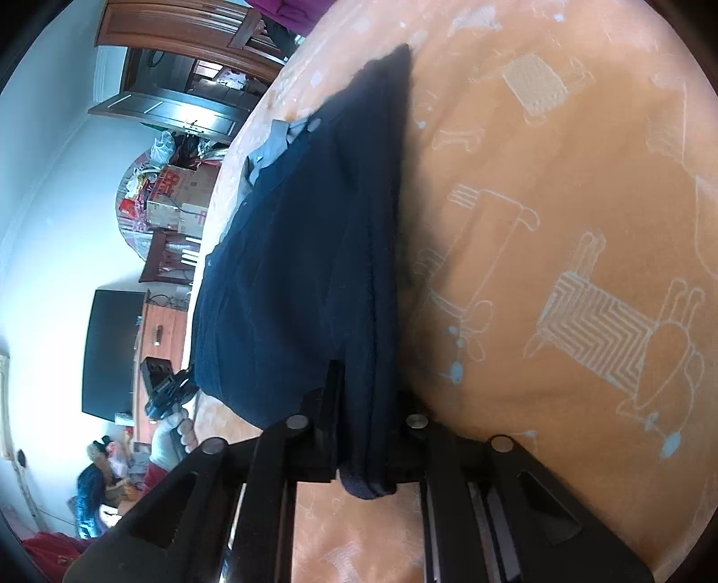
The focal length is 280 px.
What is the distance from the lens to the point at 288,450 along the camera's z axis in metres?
0.067

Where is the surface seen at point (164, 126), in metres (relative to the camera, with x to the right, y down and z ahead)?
(-1.599, -1.463, 1.538)

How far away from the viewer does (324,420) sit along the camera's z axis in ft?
0.262

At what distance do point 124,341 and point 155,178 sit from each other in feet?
3.844

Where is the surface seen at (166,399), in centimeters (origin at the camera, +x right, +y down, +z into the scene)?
(-33.6, 17.4, 38.3)

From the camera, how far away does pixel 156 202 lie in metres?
1.413

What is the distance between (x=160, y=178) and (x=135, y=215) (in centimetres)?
33.3

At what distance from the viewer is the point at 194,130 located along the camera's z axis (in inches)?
66.63

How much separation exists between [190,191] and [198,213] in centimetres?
18.4

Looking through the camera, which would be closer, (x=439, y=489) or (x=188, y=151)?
(x=439, y=489)

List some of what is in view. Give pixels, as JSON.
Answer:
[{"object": "bedspread", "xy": [560, 224]}, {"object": "black TV", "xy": [112, 350]}, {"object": "wooden door", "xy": [179, 32]}]

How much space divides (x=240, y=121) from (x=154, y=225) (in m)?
1.360

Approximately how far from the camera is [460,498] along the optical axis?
0.046 m

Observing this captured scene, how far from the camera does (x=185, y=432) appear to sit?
1.260 feet

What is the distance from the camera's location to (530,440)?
63 mm

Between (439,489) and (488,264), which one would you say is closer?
(439,489)

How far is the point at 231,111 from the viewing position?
6.817 feet

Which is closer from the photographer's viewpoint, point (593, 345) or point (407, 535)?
point (593, 345)
